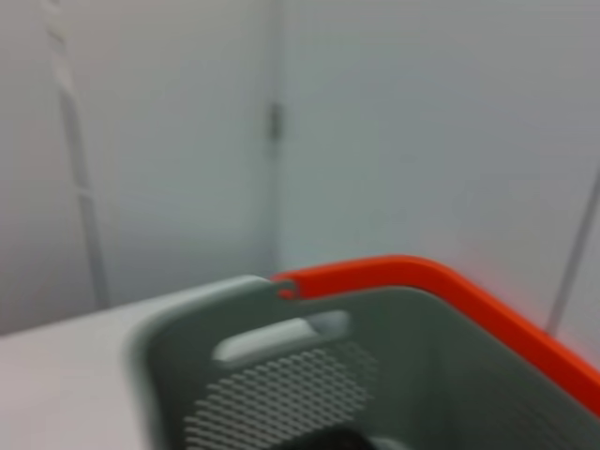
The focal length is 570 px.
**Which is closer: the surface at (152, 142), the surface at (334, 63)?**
surface at (334, 63)

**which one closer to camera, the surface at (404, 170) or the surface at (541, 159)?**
surface at (541, 159)

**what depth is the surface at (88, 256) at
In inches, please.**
29.3

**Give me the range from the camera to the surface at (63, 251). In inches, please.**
28.7

